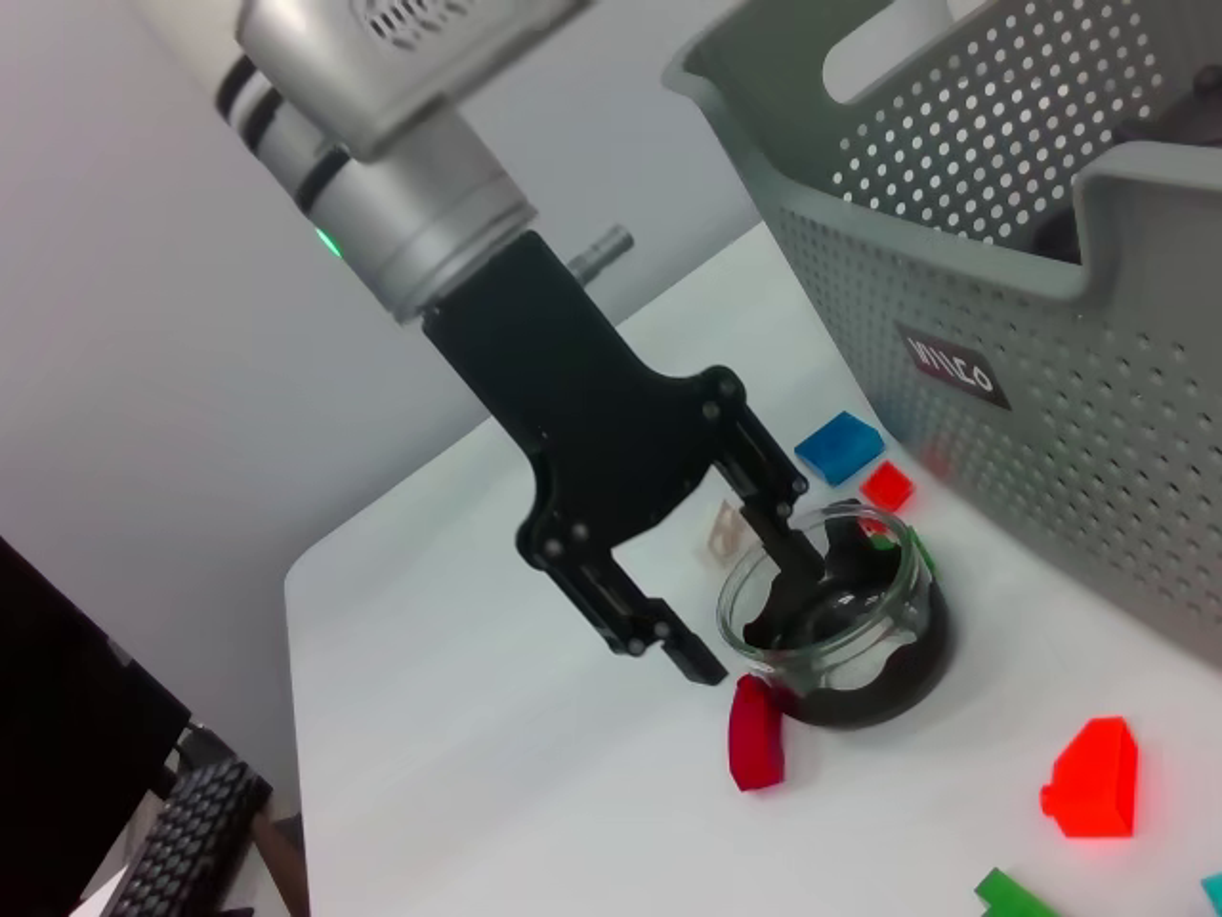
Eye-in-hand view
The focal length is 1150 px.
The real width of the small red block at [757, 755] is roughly 1.8 centimeters.
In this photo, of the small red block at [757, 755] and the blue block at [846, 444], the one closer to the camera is the small red block.
